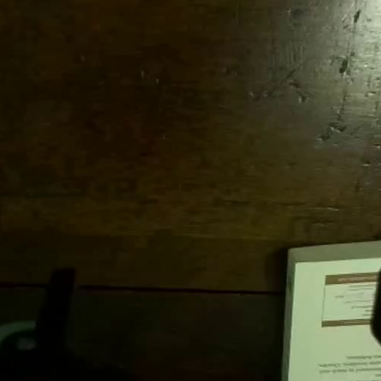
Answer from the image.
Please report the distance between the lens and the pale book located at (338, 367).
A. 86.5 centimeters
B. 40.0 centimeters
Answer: B
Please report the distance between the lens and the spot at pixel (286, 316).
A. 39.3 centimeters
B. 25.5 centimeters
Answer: A
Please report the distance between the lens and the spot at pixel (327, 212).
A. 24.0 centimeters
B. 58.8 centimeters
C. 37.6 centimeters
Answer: C
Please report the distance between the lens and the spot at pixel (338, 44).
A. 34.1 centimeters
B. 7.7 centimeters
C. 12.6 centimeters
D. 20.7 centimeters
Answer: A
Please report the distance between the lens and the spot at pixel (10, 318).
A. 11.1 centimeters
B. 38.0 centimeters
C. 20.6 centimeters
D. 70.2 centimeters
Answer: B
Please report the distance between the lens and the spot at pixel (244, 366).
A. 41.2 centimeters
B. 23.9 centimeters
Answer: A
